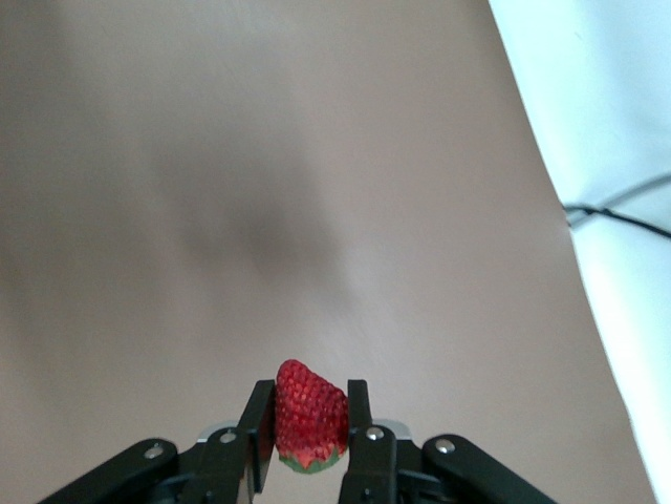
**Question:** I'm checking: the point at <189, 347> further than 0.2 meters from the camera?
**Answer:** Yes

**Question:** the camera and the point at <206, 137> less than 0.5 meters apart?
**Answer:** Yes

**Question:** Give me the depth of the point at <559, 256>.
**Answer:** ~0.365 meters

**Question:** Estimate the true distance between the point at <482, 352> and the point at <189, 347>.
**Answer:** ~0.255 meters

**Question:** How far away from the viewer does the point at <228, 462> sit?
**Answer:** ~0.104 meters

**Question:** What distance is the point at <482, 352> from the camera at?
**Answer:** ~0.358 meters

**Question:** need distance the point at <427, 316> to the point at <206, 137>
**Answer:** ~0.247 meters

